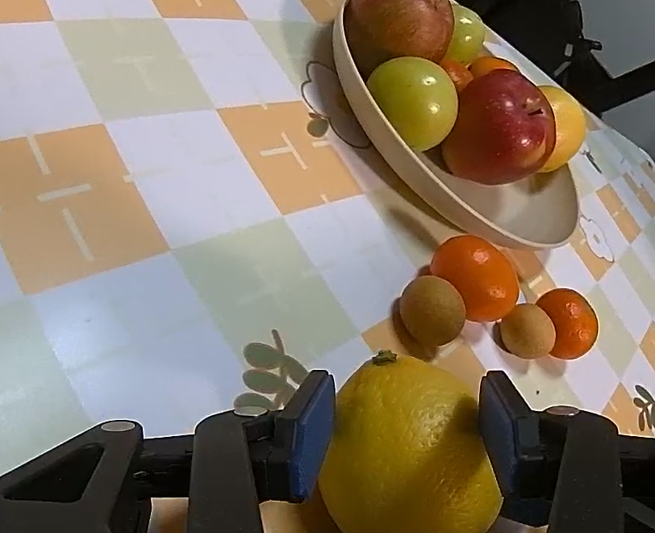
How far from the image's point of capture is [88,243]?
180mm

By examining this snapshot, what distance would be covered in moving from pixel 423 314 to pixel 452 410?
89 millimetres

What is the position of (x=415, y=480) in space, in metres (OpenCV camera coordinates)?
(0.021, 0.053, 0.142)

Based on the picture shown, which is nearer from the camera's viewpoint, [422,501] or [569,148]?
[422,501]

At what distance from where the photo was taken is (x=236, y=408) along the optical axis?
18.5cm

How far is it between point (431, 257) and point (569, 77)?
3.723 feet

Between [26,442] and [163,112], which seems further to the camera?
[163,112]

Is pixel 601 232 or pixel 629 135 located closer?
pixel 601 232

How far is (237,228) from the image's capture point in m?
0.222

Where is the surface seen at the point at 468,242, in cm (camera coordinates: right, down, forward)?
(6.1, -1.0, 25.7)

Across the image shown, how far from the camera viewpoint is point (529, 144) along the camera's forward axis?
0.292m

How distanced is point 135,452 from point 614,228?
1.495 feet

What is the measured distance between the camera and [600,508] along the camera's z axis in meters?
0.069

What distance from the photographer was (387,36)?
0.289 metres

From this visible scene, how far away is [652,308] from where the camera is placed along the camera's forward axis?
1.409 feet

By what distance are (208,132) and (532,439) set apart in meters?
0.180

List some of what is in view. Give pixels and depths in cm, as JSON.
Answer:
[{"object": "bench", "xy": [38, 86], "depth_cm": 19.4}]

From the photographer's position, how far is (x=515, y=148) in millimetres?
291
